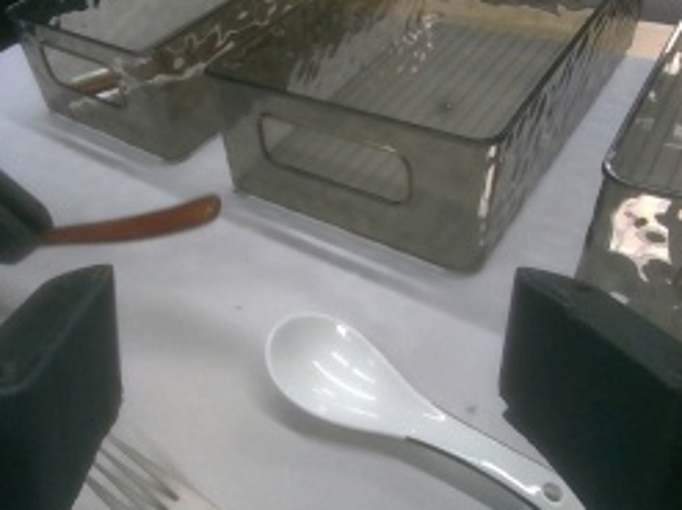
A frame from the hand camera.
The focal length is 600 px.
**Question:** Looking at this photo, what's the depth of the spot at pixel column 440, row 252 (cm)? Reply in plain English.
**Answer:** Close to 29.2 centimetres.

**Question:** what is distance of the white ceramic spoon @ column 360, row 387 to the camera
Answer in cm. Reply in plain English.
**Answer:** Somewhere near 23.9 centimetres.

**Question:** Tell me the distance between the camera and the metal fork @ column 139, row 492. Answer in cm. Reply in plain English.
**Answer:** I'd say 22.2 centimetres.

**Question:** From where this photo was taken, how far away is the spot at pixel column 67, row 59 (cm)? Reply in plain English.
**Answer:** I'd say 36.8 centimetres.

